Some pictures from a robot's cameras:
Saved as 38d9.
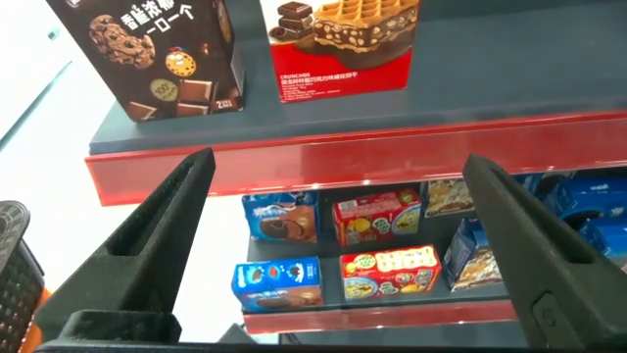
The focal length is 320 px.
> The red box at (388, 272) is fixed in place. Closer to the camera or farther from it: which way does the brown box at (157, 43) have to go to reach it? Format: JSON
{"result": "farther"}
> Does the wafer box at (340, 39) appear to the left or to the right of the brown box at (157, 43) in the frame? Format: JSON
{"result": "right"}
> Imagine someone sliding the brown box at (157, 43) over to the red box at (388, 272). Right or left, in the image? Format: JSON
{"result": "right"}
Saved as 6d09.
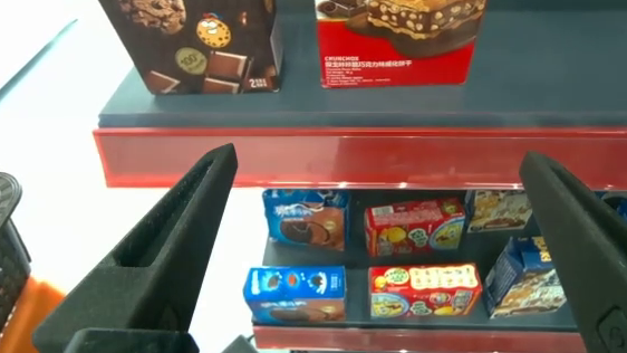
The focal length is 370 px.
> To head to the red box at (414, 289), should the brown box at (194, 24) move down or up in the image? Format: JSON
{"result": "down"}
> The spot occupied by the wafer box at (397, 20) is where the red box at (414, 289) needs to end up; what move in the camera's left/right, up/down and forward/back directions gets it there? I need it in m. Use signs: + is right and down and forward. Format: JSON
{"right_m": -0.059, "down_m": -0.259, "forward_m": -0.264}
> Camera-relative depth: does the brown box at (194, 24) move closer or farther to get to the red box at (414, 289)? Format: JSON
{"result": "farther"}
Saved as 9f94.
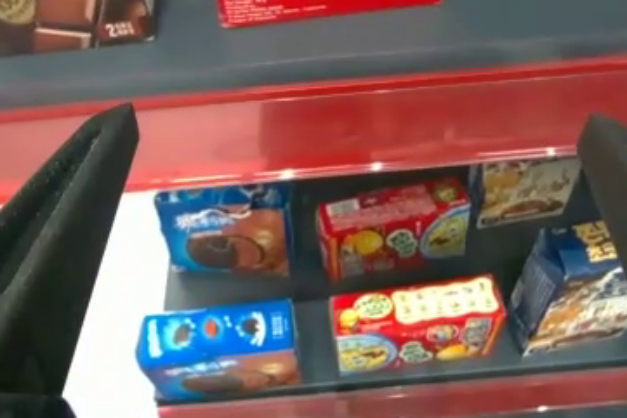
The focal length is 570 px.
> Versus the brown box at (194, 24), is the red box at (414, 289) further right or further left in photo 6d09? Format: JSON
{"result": "right"}
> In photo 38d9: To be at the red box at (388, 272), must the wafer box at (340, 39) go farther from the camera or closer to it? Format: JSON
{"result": "farther"}
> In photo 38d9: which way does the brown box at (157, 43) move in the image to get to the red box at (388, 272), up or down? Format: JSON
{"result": "down"}
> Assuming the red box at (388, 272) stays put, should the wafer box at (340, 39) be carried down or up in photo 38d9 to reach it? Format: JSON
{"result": "down"}
